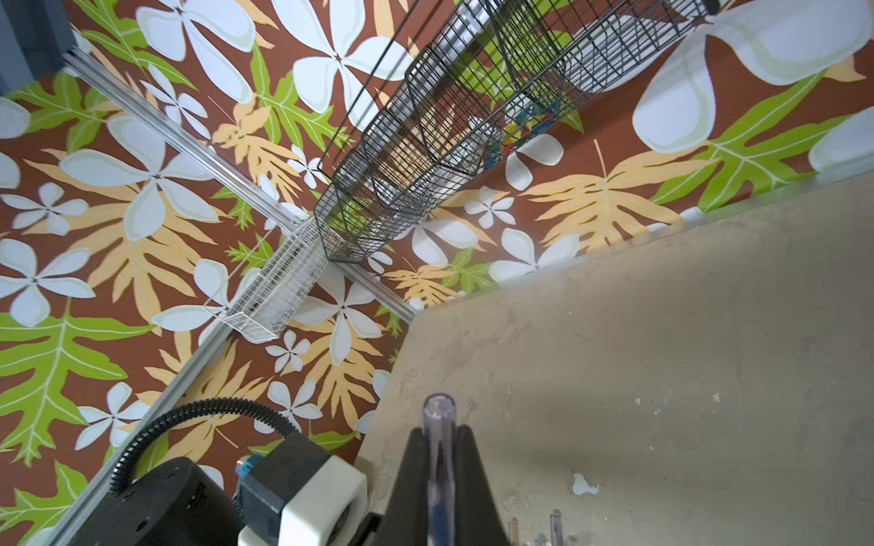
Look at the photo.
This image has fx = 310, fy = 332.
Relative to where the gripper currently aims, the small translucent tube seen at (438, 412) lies 0.0 cm right and 1.1 cm up.
